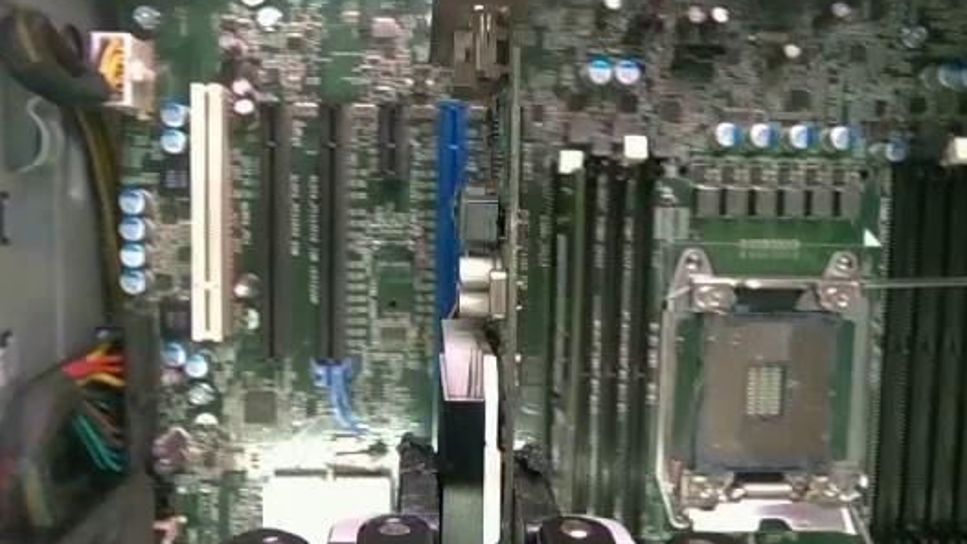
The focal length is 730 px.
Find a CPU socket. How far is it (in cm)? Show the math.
Position in the image: (763, 383)
Edges: (759, 527), (765, 277)
Size in pixels = √((765 − 759)² + (527 − 277)²) = 250 px
Real size ≈ 8.9 cm
Depth = focal length × real size ÷ size in pixels = 730 × 8.9 ÷ 250 = 26.0 cm
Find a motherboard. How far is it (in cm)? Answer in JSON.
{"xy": [346, 276], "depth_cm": 25.6}
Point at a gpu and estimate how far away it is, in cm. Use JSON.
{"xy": [466, 416], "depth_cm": 13.2}
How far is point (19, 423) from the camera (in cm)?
19.2
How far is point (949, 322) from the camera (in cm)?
25.9
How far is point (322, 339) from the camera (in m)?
0.25
